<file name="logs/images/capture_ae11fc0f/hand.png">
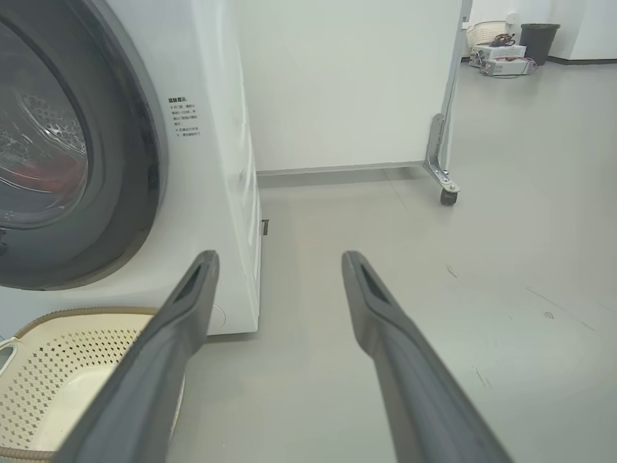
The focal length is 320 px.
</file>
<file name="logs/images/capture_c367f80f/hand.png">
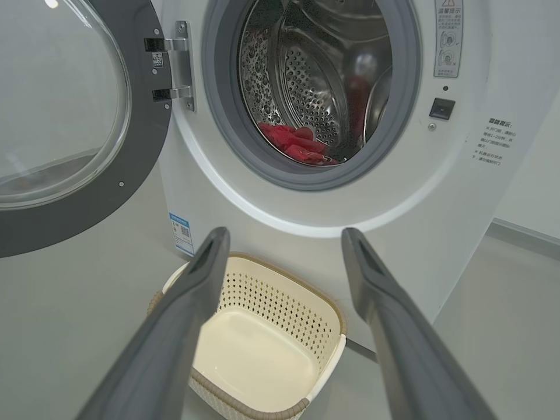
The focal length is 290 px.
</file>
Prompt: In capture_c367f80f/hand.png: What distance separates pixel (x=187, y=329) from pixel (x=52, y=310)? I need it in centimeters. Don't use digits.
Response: Seventy-five centimetres.

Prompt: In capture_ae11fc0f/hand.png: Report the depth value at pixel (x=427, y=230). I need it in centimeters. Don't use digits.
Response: Ninety-nine centimetres.

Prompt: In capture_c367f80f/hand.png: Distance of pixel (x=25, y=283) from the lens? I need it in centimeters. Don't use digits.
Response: Sixty-six centimetres.

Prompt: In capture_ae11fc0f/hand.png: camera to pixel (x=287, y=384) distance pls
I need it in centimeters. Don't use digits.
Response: Fifty-seven centimetres.

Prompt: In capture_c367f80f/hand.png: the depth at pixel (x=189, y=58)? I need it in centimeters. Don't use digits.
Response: Fifty centimetres.

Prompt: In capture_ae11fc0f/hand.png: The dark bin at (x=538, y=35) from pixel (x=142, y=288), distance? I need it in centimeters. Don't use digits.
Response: Four hundred twenty-six centimetres.

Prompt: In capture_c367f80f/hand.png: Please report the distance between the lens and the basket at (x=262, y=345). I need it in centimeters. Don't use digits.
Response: Fifty-eight centimetres.

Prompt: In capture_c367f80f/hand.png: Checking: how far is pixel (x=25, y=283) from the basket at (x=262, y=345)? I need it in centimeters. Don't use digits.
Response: Sixty centimetres.

